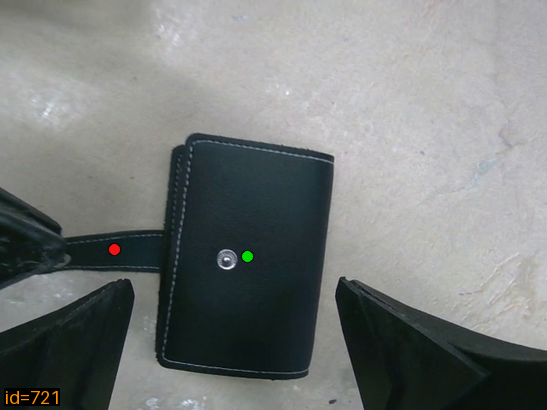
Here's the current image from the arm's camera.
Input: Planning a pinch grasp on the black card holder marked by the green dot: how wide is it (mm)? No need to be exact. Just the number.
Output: 73
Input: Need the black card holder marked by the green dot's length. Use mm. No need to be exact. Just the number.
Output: 104
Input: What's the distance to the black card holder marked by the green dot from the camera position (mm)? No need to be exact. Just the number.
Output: 165
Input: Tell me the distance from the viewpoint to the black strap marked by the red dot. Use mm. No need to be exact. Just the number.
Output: 178
